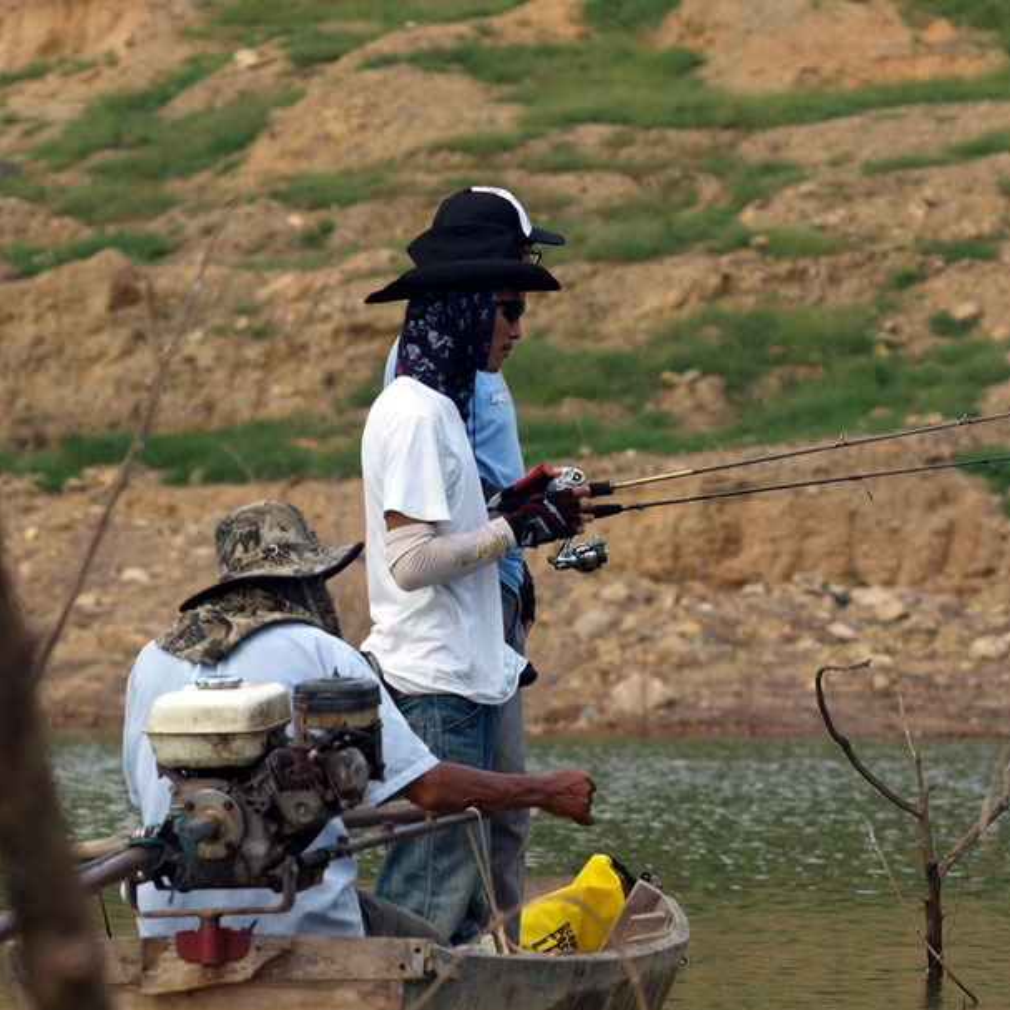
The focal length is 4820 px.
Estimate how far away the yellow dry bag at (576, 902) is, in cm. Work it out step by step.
Edge pixels: (523, 949), (627, 874)
Actual size ≈ 37.1 cm
Size in the image = √((627 − 523)² + (949 − 874)²) = 128 px
Distance from the camera = focal length × actual size ÷ size in the image = 4820 × 37.1 ÷ 128 = 1397.0 cm
